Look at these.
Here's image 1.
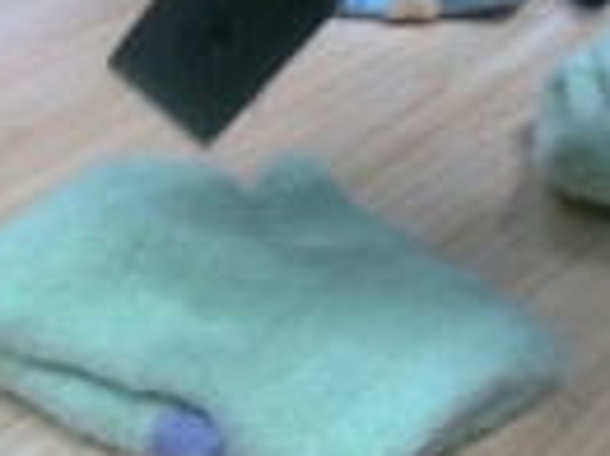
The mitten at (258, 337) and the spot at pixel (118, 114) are 15.1 centimetres apart.
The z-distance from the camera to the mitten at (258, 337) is 18.7 centimetres.
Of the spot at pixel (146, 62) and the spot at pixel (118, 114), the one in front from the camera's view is the spot at pixel (146, 62).
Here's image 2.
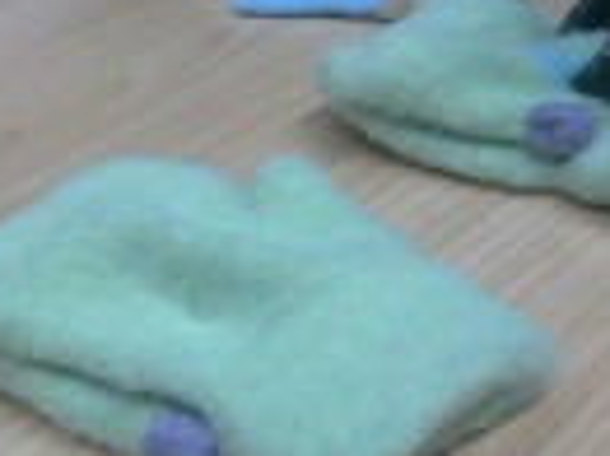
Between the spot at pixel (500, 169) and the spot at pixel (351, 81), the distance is 4.6 centimetres.
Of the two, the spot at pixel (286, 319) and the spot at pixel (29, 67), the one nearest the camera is the spot at pixel (286, 319).
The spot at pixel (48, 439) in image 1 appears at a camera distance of 19.3 centimetres.
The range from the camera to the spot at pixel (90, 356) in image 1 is 18.8 centimetres.
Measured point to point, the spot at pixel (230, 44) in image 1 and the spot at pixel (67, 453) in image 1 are 8.3 centimetres apart.
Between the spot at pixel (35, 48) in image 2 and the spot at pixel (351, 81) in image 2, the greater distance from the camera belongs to the spot at pixel (35, 48) in image 2.
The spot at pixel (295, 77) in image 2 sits 32.9 centimetres from the camera.
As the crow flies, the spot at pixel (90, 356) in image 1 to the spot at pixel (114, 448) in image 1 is 1.8 centimetres.
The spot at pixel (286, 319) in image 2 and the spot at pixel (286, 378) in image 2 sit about 1.8 centimetres from each other.
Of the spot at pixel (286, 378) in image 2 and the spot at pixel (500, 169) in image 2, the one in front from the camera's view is the spot at pixel (286, 378) in image 2.
